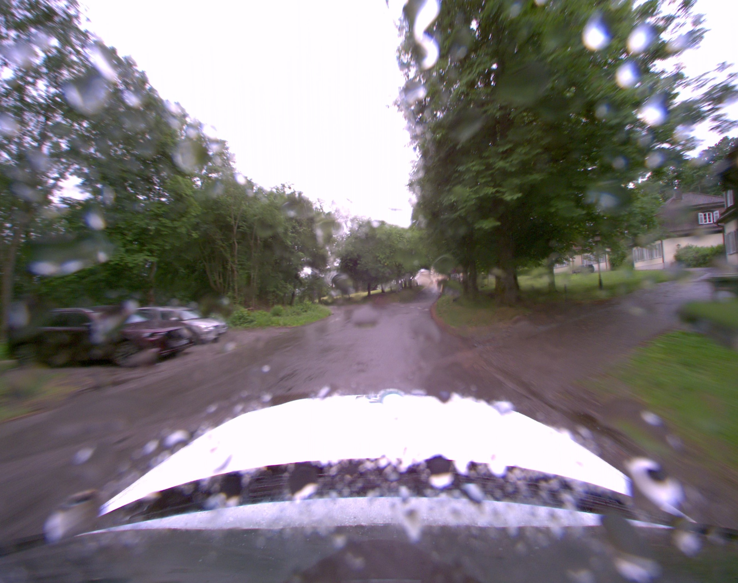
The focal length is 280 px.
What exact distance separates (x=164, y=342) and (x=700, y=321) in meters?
14.0

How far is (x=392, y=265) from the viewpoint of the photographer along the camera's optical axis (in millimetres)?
51777

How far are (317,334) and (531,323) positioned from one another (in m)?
8.15

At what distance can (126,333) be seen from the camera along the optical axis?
7834 mm

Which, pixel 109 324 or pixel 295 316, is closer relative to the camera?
pixel 109 324

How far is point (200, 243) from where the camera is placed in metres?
28.1

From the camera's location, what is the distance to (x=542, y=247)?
2493 centimetres

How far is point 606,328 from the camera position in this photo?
283 inches

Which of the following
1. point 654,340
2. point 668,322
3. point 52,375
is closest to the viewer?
point 654,340

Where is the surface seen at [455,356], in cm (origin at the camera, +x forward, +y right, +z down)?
(665, 195, 158)

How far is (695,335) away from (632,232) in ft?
42.1

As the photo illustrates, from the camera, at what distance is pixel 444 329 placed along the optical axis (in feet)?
36.2

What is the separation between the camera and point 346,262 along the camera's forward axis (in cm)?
4625

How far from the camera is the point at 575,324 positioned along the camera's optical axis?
8169 millimetres

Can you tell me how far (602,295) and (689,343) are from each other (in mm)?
9293

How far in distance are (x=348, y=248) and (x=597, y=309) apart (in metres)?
38.6

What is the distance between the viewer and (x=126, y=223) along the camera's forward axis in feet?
65.7

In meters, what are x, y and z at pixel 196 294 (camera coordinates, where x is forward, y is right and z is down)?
(32.90, -21.13, 0.57)

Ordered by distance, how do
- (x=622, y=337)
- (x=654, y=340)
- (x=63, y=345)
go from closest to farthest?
1. (x=654, y=340)
2. (x=622, y=337)
3. (x=63, y=345)

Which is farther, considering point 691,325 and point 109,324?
point 109,324

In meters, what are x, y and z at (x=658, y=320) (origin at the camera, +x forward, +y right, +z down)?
(7.12, 7.35, 0.77)

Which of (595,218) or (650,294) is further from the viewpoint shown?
(595,218)

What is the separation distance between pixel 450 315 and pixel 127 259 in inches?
814
